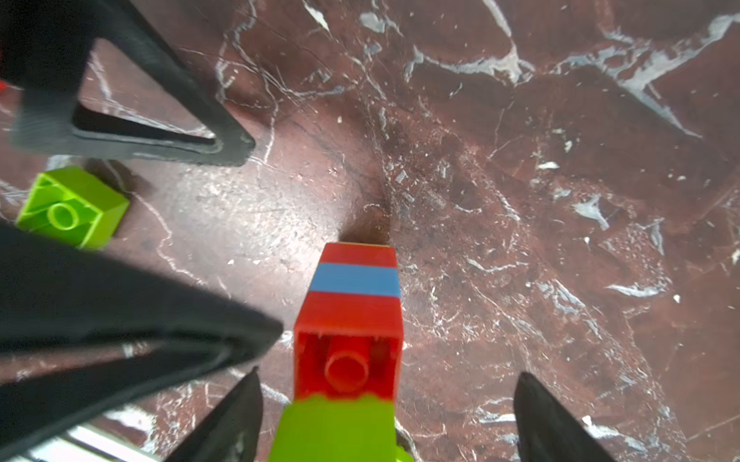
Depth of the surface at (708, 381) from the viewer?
It's roughly 22.2 cm from the lens.
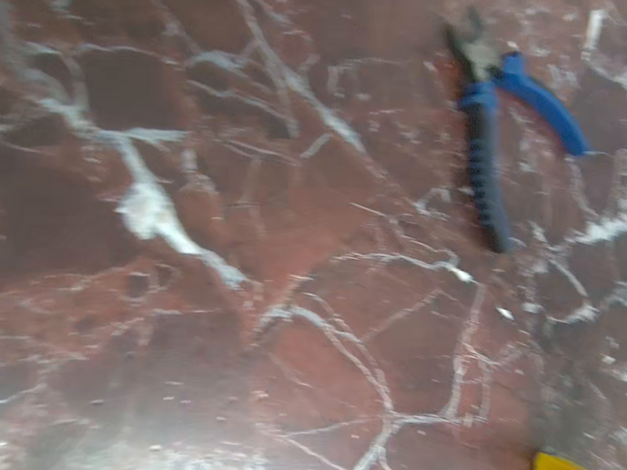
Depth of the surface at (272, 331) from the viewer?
It's roughly 23.8 cm from the lens.
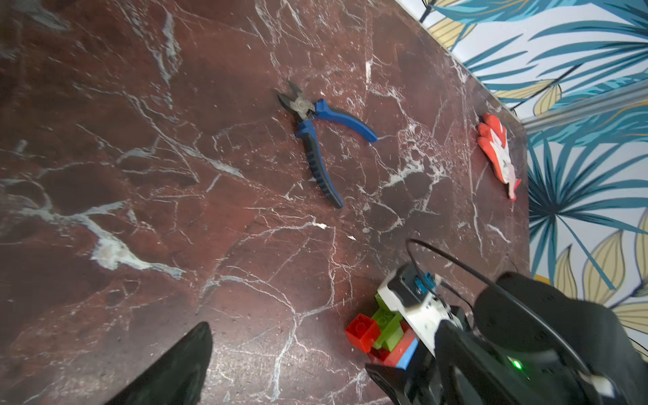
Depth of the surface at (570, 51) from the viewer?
It's roughly 50.4 cm from the lens.
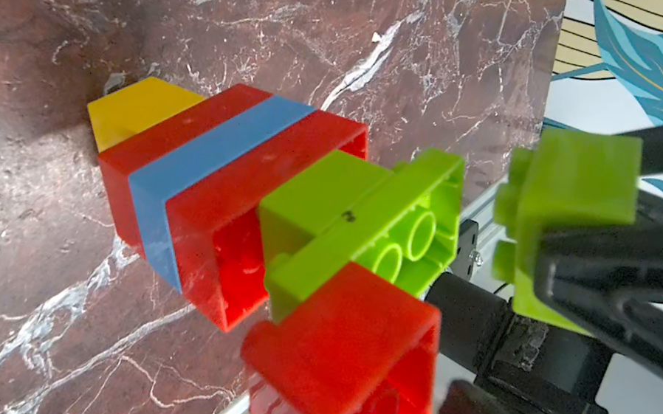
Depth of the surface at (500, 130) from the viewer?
It's roughly 56.5 cm from the lens.
